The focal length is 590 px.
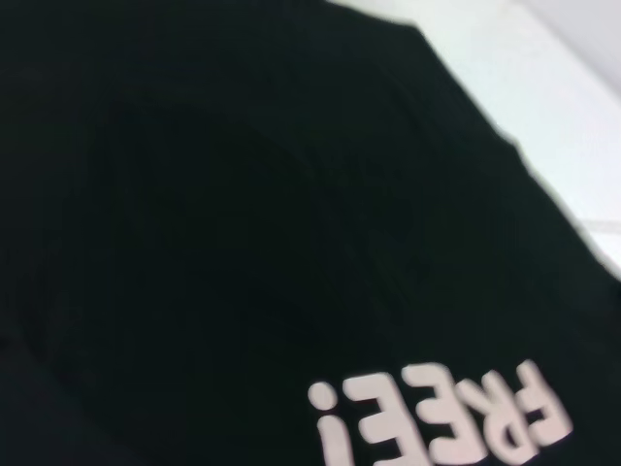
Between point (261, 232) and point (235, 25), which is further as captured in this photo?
point (235, 25)

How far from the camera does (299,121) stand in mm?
432

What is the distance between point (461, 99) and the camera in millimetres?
571

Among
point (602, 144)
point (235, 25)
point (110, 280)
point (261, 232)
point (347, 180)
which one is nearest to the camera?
point (110, 280)

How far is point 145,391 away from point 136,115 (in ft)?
0.62

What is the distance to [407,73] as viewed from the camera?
55.9 centimetres

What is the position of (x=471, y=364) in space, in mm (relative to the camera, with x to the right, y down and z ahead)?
(88, 68, 312)

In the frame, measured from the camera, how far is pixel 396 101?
509 mm

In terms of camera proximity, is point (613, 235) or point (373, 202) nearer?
point (373, 202)

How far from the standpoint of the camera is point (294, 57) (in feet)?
1.64

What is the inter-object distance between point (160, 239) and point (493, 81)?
484 mm

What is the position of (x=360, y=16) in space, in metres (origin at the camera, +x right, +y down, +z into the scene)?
(0.059, -0.230, 0.620)

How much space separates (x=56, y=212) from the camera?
286 millimetres

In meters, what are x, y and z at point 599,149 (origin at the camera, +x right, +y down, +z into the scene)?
(0.322, -0.094, 0.651)

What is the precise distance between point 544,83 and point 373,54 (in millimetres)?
278

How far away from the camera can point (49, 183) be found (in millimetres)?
297

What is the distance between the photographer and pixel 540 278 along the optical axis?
403mm

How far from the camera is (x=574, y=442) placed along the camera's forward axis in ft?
1.01

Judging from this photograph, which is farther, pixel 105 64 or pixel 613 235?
pixel 613 235

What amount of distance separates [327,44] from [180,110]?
0.21 metres

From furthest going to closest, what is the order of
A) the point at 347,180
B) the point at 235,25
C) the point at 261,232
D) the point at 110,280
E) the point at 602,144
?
the point at 602,144
the point at 235,25
the point at 347,180
the point at 261,232
the point at 110,280

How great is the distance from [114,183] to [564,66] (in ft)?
2.29

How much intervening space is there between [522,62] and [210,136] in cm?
51.3
